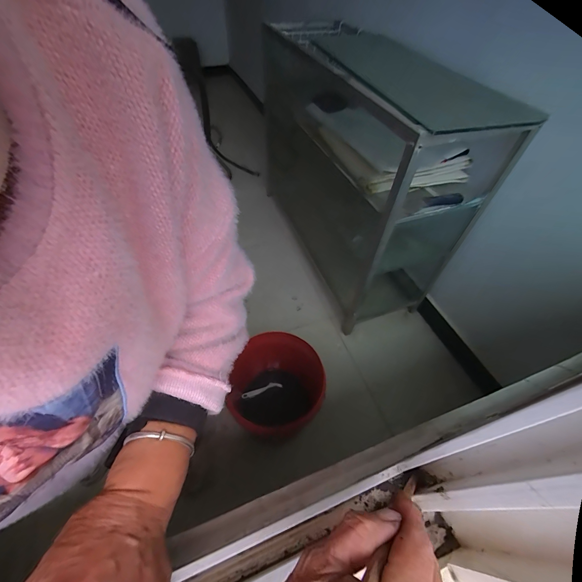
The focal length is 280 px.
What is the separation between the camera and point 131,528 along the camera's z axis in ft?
0.65

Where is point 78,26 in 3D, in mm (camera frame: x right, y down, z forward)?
(-100, -124, 134)

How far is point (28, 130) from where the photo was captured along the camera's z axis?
115mm

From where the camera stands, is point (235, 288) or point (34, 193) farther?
point (235, 288)

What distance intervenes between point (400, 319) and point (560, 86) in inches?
35.75

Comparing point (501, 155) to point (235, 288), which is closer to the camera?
point (235, 288)

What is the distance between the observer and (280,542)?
0.755ft

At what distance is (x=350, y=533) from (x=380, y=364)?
113.0 centimetres

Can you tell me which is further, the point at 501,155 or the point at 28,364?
the point at 501,155

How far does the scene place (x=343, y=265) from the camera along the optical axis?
116.3 centimetres

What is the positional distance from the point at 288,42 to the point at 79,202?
1.30 meters

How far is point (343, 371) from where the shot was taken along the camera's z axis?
1.21 metres

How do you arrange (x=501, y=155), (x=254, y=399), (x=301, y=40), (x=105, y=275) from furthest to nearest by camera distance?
(x=301, y=40), (x=254, y=399), (x=501, y=155), (x=105, y=275)

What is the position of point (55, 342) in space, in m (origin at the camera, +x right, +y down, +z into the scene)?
(-0.106, 0.023, 0.128)

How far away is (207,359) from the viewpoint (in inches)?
10.99

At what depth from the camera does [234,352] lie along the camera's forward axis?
0.31 m

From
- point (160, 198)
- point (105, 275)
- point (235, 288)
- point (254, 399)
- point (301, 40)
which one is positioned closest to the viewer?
point (105, 275)

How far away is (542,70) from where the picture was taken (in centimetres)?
52.8

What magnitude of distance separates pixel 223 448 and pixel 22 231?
115.7 cm

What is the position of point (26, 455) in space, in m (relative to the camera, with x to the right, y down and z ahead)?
(-0.138, 0.086, 0.148)

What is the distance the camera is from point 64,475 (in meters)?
0.24

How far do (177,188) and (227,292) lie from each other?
132 mm

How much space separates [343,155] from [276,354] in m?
0.69
